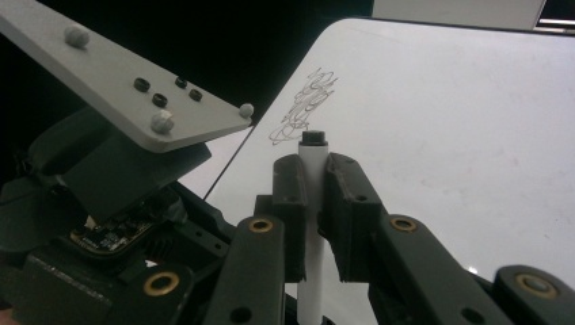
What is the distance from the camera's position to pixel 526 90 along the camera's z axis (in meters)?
0.226

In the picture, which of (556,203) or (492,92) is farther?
(492,92)

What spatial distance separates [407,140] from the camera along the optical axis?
25.0 cm

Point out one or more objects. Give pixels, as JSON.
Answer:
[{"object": "barrel", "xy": [311, 224]}]

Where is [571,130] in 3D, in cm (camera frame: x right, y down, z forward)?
(19.4, -2.2, 20.0)

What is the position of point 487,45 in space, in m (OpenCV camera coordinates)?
(0.179, -0.104, 0.261)

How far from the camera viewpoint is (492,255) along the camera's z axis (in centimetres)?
18.6

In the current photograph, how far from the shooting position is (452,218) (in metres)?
0.206

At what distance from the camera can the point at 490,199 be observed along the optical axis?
202 millimetres

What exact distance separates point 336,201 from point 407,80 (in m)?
0.234

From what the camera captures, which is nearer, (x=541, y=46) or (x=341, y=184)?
(x=341, y=184)

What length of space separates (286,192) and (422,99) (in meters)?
0.226

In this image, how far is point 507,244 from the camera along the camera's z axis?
186 millimetres

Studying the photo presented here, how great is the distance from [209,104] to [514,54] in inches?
10.42

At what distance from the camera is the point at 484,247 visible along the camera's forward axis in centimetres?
19.0

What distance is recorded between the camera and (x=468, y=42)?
27.0cm

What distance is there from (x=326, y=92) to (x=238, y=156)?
12.0 centimetres

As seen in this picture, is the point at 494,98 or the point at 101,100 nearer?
the point at 101,100
